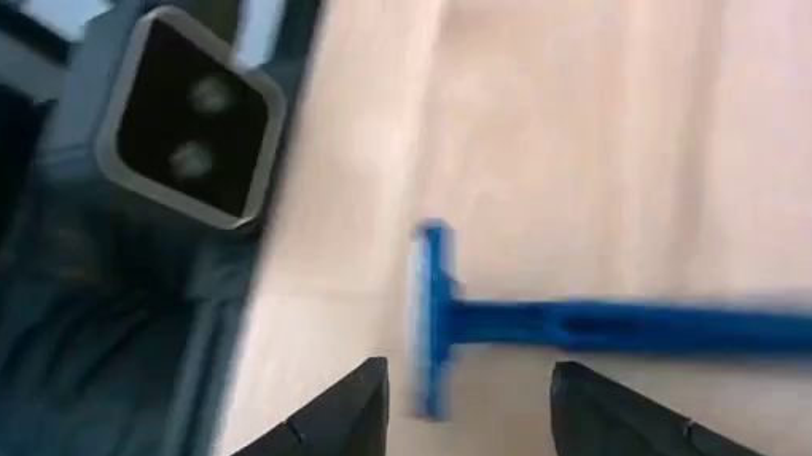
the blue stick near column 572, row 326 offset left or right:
Right by 2 cm.
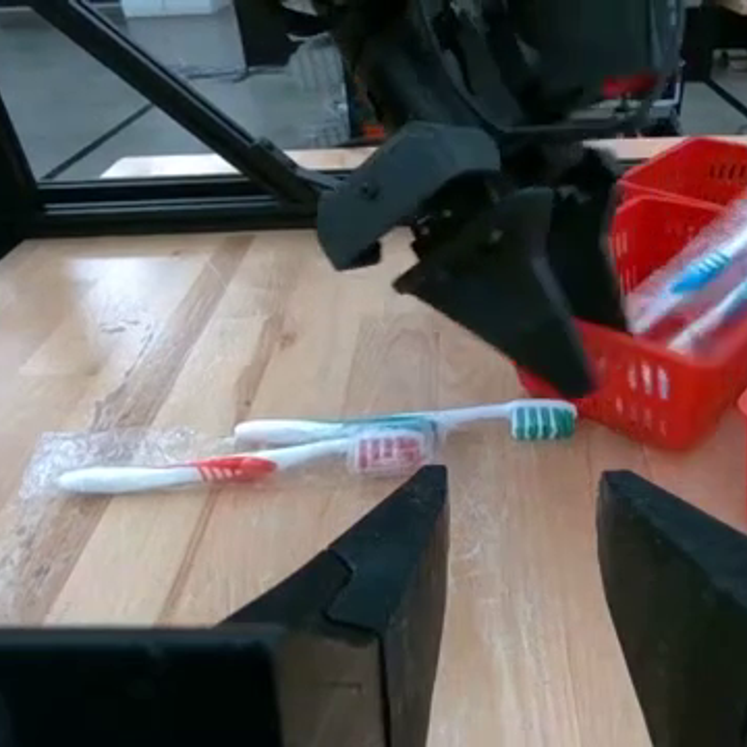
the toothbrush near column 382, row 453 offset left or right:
Left by 4 cm.
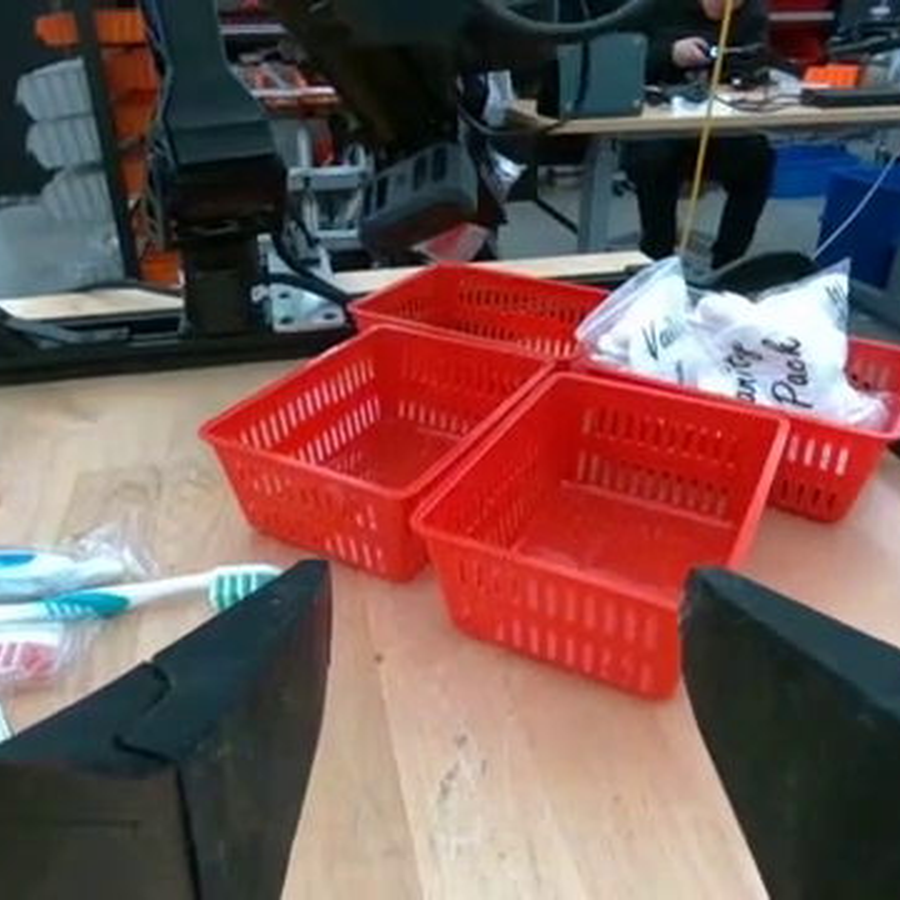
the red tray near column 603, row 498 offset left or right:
Right by 8 cm.
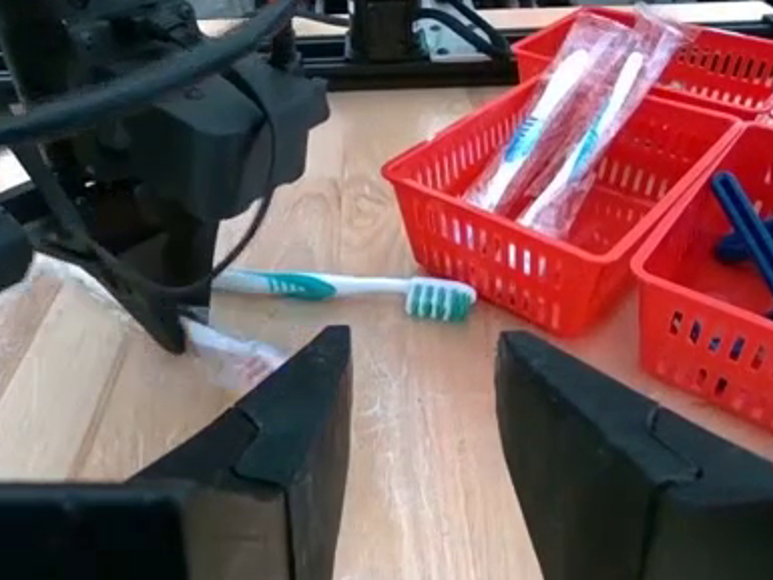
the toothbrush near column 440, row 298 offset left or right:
Right by 3 cm.
